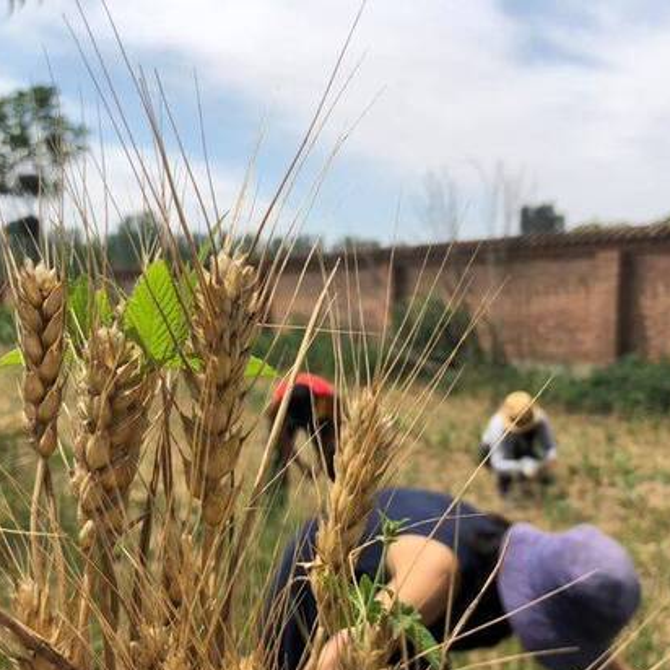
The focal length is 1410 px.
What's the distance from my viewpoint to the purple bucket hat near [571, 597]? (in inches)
Somewhere near 104.5 inches.
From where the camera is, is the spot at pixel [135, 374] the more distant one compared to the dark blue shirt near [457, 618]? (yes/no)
No.
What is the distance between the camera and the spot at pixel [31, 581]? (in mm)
It's roughly 1573 millimeters from the lens.
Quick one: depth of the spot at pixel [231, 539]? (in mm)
Looks like 1591 millimeters.
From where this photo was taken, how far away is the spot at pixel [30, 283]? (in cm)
Close to 156.3 centimeters.
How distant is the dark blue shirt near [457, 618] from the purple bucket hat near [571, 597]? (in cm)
It comes to 25.9 centimeters.
